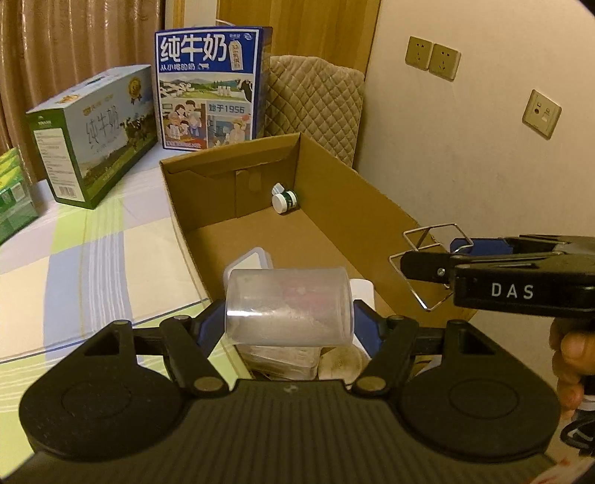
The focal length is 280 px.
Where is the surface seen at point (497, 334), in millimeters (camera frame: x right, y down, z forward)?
(607, 287, 614)

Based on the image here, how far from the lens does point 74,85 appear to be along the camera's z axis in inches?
33.29

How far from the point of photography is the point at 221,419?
0.158 ft

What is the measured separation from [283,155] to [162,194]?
9.24 inches

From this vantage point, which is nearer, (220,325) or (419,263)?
(220,325)

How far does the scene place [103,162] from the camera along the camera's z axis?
16.35 inches

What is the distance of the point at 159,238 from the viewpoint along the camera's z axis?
0.39 m

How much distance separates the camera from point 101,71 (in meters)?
0.89

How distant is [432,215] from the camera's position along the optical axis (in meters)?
0.77

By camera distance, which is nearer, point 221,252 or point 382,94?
point 221,252

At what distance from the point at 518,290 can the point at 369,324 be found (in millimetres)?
69

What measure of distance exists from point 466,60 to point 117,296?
34.20 inches

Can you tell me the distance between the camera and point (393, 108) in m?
0.75

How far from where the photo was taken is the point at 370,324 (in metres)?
0.12

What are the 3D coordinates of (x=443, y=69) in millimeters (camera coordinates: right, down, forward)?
(405, -444, 555)

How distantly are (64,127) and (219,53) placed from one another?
0.993ft

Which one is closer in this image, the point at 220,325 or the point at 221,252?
the point at 220,325
